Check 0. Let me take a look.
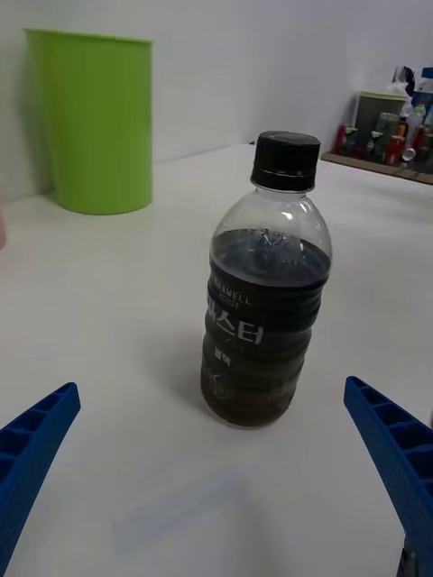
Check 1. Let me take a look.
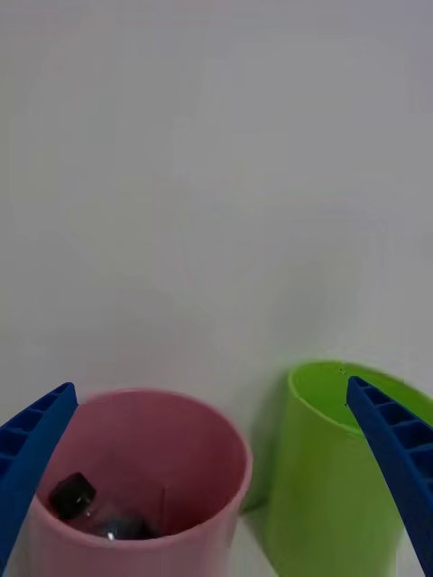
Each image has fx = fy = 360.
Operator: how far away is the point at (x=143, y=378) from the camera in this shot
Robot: 346 mm
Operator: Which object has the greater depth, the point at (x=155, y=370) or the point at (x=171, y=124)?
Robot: the point at (x=155, y=370)
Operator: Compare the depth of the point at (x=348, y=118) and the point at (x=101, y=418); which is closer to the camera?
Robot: the point at (x=101, y=418)
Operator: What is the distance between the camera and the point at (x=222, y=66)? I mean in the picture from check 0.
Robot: 793 mm
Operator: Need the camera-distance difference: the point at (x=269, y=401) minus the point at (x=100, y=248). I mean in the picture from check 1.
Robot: 156 mm
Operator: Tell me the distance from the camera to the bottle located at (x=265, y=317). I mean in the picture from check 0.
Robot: 187 mm
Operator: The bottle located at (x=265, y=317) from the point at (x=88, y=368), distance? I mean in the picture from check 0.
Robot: 163 mm
